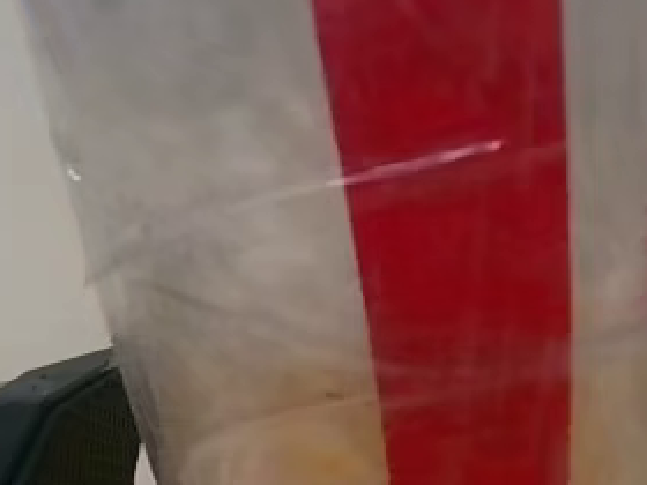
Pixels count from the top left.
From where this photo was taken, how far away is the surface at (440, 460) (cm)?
About 6.2 centimeters.

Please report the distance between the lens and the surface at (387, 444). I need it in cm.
About 6.2 centimeters.

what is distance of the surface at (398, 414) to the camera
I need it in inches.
About 2.4 inches.

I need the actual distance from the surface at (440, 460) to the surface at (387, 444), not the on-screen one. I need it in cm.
About 0.4 centimeters.

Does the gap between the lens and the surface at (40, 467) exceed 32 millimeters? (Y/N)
Y.

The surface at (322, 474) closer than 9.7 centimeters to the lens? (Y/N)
Y.

